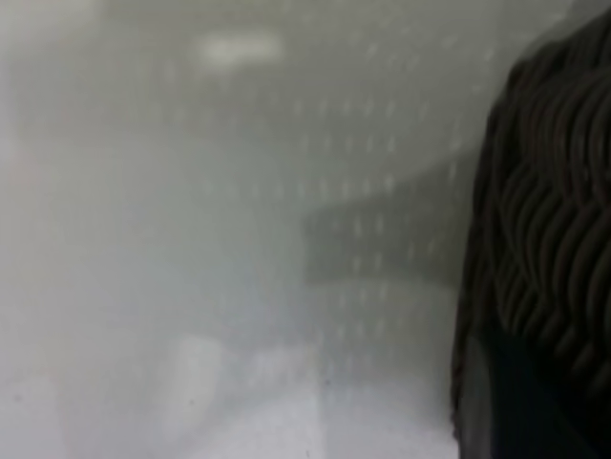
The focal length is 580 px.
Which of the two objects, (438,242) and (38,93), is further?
(438,242)

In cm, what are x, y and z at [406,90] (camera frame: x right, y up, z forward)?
(2.5, 3.9, 15.6)

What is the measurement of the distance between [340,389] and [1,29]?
0.139 meters

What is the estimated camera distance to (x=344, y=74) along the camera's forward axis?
0.490ft

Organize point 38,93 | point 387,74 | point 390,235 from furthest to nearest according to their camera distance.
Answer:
1. point 390,235
2. point 387,74
3. point 38,93

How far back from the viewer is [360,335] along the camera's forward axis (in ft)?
0.611

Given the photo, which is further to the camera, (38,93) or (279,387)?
(279,387)

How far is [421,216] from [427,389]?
67mm

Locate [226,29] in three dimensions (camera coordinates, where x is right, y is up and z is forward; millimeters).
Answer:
(-20, 48, 137)

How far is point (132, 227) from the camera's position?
151mm

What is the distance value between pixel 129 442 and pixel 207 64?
0.374 feet

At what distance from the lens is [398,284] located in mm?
182

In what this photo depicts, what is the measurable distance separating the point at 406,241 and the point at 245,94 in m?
0.066

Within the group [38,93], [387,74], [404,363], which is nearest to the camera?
[38,93]

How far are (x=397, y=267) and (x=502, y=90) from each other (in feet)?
0.193

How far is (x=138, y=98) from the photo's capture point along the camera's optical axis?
138 mm

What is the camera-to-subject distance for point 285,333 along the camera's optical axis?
17.9cm

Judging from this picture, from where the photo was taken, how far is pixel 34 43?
0.418 ft

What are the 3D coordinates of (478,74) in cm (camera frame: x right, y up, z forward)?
(4.5, 4.4, 15.9)

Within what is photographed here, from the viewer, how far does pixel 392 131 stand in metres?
0.160

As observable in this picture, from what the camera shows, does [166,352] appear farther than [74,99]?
Yes

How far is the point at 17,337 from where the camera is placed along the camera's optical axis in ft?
0.506
